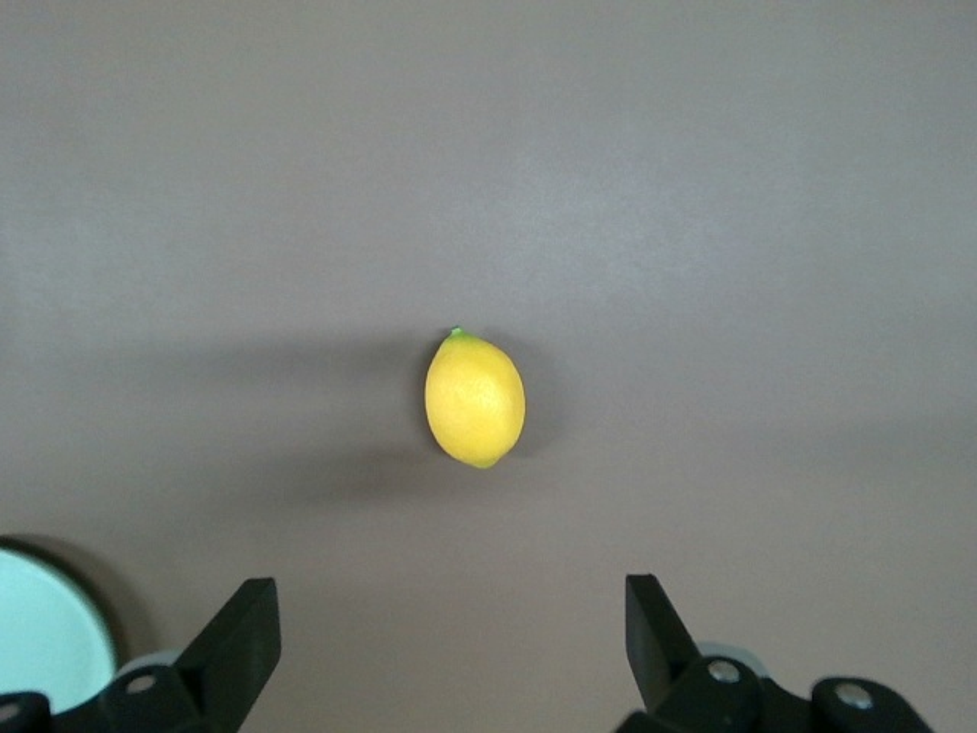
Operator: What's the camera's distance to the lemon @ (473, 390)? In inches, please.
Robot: 14.2 in
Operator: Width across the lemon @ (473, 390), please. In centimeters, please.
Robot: 6.7 cm
